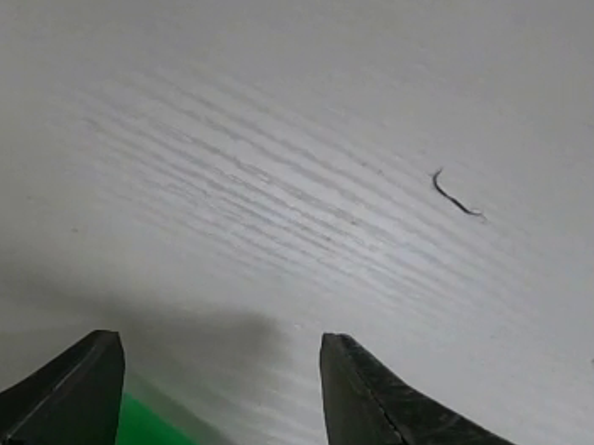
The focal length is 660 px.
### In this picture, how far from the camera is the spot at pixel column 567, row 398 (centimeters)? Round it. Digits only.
20

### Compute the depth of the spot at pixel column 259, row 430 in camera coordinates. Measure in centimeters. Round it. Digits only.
17

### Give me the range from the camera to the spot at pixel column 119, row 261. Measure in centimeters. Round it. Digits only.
15

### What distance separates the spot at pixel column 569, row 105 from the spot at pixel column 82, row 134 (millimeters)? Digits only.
132

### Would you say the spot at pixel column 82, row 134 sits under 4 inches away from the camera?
No.

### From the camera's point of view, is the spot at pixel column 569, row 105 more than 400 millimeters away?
No.

